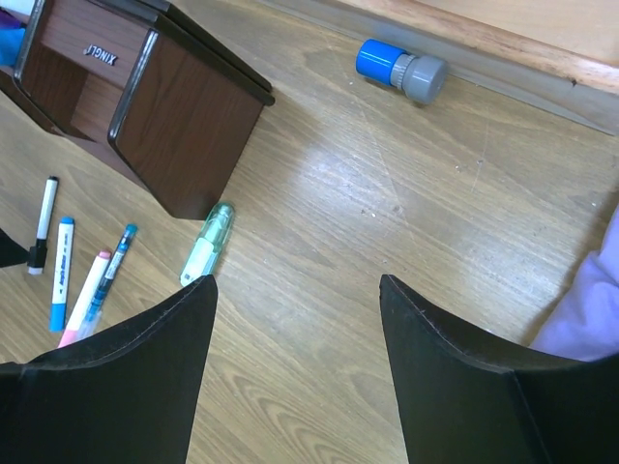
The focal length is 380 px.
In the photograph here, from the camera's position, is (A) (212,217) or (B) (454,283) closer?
(B) (454,283)

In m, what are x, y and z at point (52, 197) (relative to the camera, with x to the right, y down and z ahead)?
(-0.292, -0.041, 0.422)

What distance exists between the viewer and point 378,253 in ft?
1.003

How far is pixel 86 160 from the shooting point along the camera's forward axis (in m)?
0.413

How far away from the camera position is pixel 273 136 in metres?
0.341

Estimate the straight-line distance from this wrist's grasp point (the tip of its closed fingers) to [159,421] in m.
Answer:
0.070

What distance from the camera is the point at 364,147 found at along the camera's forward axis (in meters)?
0.314

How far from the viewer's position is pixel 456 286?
0.286 m

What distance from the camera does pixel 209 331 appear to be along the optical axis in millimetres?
138

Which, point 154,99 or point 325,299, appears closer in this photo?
point 154,99

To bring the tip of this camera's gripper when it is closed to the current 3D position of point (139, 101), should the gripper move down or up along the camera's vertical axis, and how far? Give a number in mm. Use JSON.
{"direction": "up", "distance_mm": 101}

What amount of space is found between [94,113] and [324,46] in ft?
0.648

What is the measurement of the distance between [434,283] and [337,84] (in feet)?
0.604

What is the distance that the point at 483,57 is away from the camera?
9.71 inches

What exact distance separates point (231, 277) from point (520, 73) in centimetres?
27.4

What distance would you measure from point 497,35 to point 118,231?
0.376 meters

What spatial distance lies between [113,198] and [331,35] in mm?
273

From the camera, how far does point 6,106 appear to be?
0.459m

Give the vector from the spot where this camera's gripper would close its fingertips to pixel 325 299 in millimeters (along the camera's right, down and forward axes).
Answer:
(17, 35, 169)

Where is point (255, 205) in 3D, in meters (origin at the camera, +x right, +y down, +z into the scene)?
(-0.051, -0.026, 0.343)

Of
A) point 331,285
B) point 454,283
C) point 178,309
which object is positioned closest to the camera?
point 178,309

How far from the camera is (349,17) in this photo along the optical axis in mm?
290

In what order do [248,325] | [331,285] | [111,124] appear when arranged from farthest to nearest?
[248,325], [331,285], [111,124]

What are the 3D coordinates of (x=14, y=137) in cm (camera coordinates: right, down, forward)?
(-36.0, -11.6, 45.3)

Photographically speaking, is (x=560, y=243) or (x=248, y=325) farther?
(x=248, y=325)

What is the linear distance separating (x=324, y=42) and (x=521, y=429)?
33.8 cm

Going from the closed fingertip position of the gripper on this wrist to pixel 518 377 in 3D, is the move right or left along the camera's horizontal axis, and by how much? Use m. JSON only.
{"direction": "right", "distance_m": 0.034}
